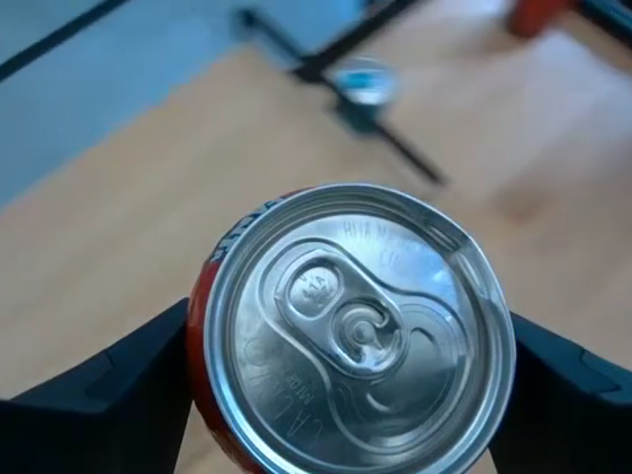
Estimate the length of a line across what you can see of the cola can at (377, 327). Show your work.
Physical size ≈ 5.8 cm
Edges: (187, 327), (511, 327)
Size in the image = 511 - 187 = 324 px
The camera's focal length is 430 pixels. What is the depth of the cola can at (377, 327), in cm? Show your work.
Depth = focal length × physical size / size in the image = 430 × 5.8 / 324 = 7.7 cm
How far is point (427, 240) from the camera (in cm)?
8.2
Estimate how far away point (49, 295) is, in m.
0.281
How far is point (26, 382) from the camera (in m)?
0.262
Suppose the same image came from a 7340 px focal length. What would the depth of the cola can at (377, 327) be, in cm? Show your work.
Depth = focal length × physical size / size in the image = 7340 × 5.8 / 324 = 131.4 cm
